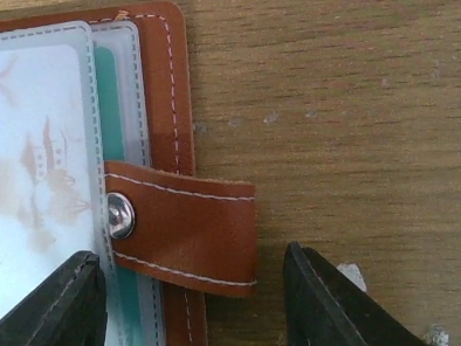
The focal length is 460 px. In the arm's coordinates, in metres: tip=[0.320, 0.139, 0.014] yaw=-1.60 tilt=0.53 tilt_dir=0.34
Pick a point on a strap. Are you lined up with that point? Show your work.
Strap: pixel (193, 240)
Going straight down, the gripper lands at: (196, 277)
Error right in the picture ≈ 0.001 m
Error up in the picture ≈ 0.010 m
Picture right, in the arm's axes = (cos(yaw), sin(yaw)) = (cos(-1.60), sin(-1.60)) = (-0.029, -1.000)
Picture up, in the arm's axes = (-sin(yaw), cos(yaw)) = (1.000, -0.029)
Move = error right × picture right + error up × picture up = 0.001 × (-0.029, -1.000) + 0.010 × (1.000, -0.029) = (0.010, -0.001) m
New position = tip + move = (0.320, 0.139) + (0.010, -0.001) = (0.330, 0.138) m
Distance to move = √(0.010² + (-0.001)²) = 0.010 m
Lined up (within 0.02 m)? 0.010 < 0.02, so yes
